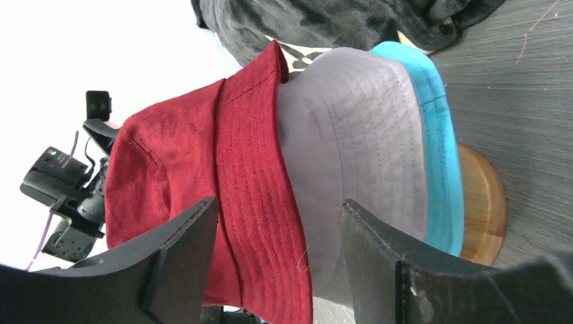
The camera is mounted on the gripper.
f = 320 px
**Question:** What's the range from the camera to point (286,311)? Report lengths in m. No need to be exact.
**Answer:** approx. 0.20m

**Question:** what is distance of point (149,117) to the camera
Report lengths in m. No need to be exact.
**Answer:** approx. 0.22m

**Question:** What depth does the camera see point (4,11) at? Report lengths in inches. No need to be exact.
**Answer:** approx. 27in

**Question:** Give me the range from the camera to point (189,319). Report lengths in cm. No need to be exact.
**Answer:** approx. 10cm

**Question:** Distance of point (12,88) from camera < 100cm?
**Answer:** yes

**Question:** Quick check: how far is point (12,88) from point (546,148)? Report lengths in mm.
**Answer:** approx. 959mm

